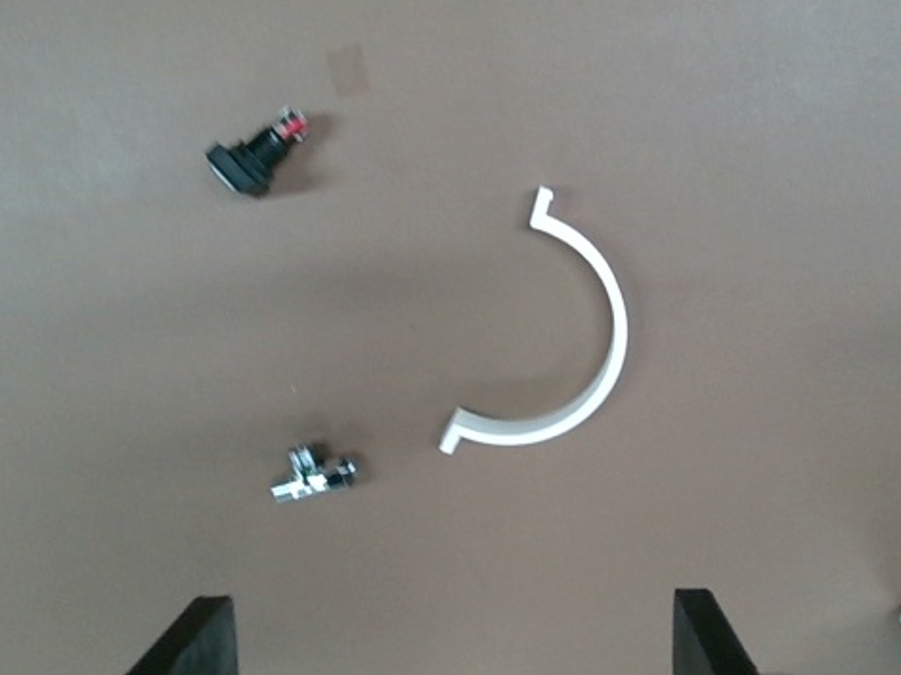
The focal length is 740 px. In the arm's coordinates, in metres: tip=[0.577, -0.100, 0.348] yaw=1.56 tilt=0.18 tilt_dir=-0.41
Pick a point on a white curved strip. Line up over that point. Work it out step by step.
White curved strip: at (618, 343)
Going straight down, the gripper lands at: (526, 291)
Offset right in the image ≈ 0.061 m
Offset up in the image ≈ -0.031 m
Image right, in the arm's axes = (cos(yaw), sin(yaw)) = (cos(1.56), sin(1.56)) = (0.011, 1.000)
Image up, in the arm's axes = (-sin(yaw), cos(yaw)) = (-1.000, 0.011)
Move = offset right · image right + offset up · image up = 0.061 · (0.011, 1.000) + (-0.031) · (-1.000, 0.011) = (0.032, 0.061) m
Target = tip + move = (0.577, -0.100) + (0.032, 0.061) = (0.609, -0.039) m
Length of the move = √(0.032² + 0.061²) = 0.069 m
Lined up to begin with (within 0.02 m)? 0.069 ≥ 0.02, so no
